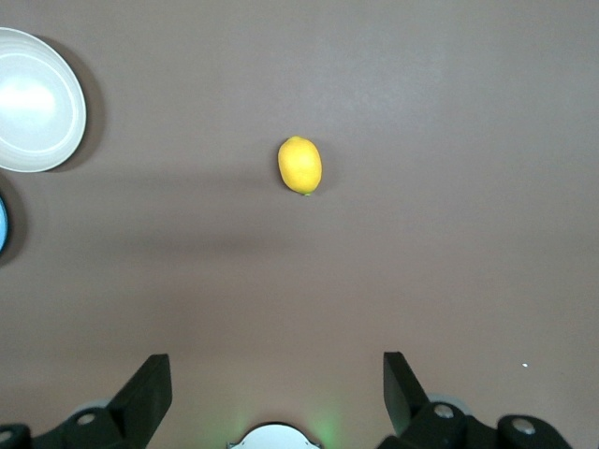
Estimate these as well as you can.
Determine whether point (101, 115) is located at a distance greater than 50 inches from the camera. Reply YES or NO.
NO.

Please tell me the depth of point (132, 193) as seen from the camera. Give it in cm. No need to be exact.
Approximately 59 centimetres.

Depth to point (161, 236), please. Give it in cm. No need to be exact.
Approximately 61 centimetres.

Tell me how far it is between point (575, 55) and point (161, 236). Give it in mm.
Approximately 710 millimetres.

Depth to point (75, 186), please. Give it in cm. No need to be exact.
Approximately 58 centimetres.

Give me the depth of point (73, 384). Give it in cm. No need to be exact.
Approximately 68 centimetres.

